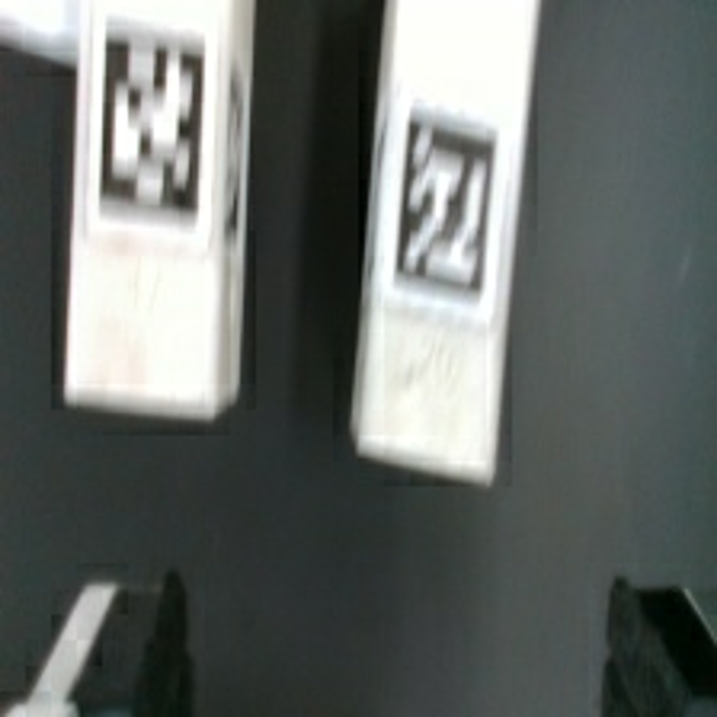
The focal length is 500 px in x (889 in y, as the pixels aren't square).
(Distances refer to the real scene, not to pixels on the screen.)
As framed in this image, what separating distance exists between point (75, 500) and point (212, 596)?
3.8 cm

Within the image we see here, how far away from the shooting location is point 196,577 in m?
0.136

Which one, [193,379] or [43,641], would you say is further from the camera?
[43,641]

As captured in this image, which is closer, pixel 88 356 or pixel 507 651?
pixel 88 356

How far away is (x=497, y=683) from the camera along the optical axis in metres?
0.143

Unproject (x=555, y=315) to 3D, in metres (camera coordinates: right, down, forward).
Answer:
(0.055, -0.006, 0.145)

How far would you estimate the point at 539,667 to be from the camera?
5.68 inches

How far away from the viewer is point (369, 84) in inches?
5.55

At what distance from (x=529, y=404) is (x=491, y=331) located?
3.9 cm

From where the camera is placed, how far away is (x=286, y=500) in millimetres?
139

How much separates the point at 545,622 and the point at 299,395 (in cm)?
7.9

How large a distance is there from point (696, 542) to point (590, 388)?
0.041m

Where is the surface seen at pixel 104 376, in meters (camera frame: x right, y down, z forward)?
(-0.054, 0.003, 0.106)

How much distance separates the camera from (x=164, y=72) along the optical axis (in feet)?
0.352

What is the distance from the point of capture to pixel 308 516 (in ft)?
0.457

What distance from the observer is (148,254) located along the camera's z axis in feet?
0.351

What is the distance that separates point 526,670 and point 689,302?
0.077 meters

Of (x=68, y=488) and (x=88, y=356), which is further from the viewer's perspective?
(x=68, y=488)

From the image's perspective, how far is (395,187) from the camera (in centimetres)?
11.2

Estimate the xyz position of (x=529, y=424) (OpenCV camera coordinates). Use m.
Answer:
(0.047, 0.011, 0.145)

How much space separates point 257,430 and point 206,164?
4.6 centimetres
